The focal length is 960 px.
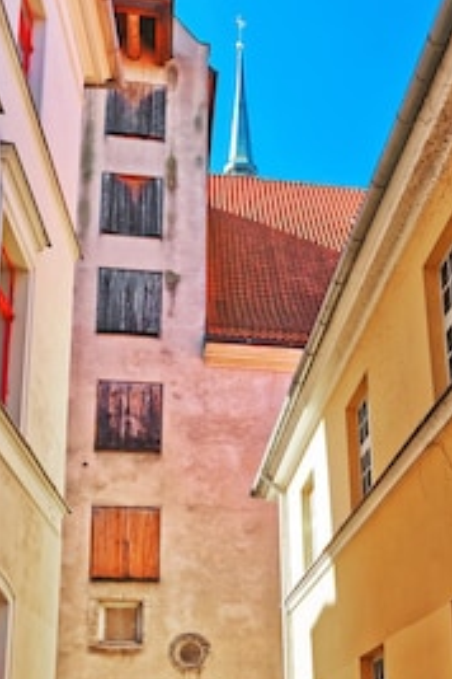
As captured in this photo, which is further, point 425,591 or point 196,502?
point 196,502

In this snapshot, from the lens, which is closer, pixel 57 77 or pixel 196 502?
pixel 57 77

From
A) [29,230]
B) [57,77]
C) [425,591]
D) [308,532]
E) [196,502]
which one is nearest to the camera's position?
[425,591]

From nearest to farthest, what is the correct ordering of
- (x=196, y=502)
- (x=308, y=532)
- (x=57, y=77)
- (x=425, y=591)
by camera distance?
(x=425, y=591)
(x=57, y=77)
(x=308, y=532)
(x=196, y=502)

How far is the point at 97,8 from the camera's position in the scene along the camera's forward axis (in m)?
14.5

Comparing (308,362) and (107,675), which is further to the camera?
(107,675)

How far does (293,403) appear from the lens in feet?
48.6

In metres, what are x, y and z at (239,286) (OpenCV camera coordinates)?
(0.38, -1.28, 24.30)

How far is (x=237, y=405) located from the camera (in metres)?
21.0

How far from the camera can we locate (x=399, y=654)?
951 centimetres

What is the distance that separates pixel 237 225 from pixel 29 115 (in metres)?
15.7

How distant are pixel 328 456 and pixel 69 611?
7.90 metres

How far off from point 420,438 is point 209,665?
11.2 metres

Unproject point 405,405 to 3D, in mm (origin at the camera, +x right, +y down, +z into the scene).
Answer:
(1855, 685, 9801)

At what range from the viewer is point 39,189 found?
39.4 feet

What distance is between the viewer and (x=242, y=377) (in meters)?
21.5

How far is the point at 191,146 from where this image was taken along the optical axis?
23.8m

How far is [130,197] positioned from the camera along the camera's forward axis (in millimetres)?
23005

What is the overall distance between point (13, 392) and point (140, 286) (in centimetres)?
1142

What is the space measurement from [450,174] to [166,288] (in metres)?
13.6

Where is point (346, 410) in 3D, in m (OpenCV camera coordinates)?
(1.59, 0.94, 12.53)

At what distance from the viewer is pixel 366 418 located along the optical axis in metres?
11.9

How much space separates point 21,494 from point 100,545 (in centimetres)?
916
